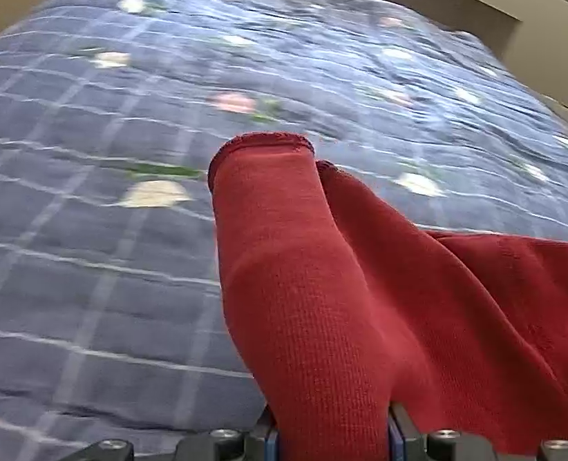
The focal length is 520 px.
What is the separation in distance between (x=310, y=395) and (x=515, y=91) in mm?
1053

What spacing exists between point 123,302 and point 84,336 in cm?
3.6

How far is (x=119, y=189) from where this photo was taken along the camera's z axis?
0.385 m

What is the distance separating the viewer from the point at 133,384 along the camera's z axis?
262 mm

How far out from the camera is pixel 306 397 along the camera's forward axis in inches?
4.77

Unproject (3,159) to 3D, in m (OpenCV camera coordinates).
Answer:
(-0.228, -0.063, 0.370)

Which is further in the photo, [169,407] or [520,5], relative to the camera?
[520,5]

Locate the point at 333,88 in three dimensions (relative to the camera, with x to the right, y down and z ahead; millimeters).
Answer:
(66, -199, 697)

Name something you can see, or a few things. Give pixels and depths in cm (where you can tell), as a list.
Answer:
- blue plaid floral quilt (40, 196): 35.2 cm
- dark red knit garment (468, 308)

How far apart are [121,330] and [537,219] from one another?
18.85 inches

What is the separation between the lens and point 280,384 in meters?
0.124

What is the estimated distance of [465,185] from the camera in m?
0.561

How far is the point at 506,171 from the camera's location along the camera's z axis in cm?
63.4

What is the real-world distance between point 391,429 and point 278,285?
50 millimetres

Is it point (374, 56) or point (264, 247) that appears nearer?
point (264, 247)

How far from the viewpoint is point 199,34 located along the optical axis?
71.9cm

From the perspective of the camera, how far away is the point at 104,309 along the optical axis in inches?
11.61

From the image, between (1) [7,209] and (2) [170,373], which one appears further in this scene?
(1) [7,209]
